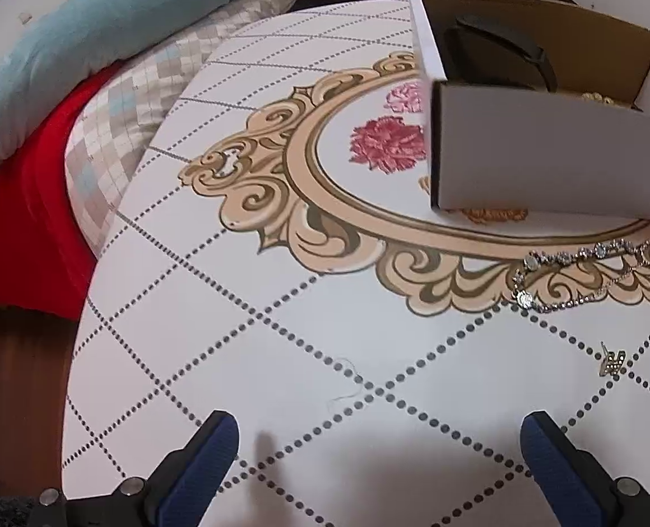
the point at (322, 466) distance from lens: 4.5 in
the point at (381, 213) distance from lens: 6.3 in
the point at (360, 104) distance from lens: 8.1 in
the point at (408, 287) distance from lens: 5.5 in
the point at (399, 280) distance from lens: 5.6 in
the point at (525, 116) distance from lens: 3.8 in
